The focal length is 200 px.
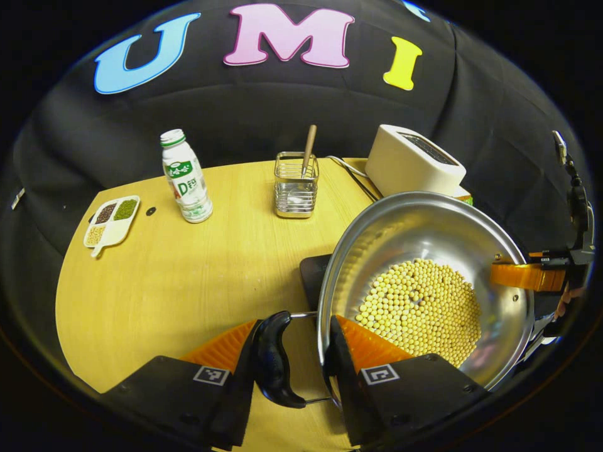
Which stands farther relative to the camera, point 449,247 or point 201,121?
point 201,121

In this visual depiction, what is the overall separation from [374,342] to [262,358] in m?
0.062

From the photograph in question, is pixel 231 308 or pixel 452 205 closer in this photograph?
pixel 452 205

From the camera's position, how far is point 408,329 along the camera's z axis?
0.156 m

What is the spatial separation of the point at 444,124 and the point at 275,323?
3.344 feet

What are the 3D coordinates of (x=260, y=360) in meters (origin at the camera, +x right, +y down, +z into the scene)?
(-0.022, 0.083, 0.085)

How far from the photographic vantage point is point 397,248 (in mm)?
205

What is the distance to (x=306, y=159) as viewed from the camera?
36.1cm

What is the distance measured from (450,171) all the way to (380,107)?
453 millimetres

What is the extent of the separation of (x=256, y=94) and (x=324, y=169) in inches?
12.26

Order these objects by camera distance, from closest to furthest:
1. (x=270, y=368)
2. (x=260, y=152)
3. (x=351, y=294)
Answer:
1. (x=270, y=368)
2. (x=351, y=294)
3. (x=260, y=152)

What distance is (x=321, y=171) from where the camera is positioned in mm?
508

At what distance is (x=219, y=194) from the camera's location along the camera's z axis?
42.2 centimetres

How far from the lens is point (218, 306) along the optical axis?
25.1cm

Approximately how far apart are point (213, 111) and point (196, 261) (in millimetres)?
457

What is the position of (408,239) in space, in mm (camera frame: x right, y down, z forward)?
(123, 17, 207)

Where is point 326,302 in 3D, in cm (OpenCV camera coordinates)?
(1.6, 5.2, 11.2)

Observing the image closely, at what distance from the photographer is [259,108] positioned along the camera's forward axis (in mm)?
469

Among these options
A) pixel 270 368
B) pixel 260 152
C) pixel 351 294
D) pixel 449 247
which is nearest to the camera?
pixel 270 368

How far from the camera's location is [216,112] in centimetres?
44.2

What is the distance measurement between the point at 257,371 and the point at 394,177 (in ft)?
1.385

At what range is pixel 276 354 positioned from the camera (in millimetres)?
91

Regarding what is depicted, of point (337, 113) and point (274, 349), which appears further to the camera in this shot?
point (337, 113)
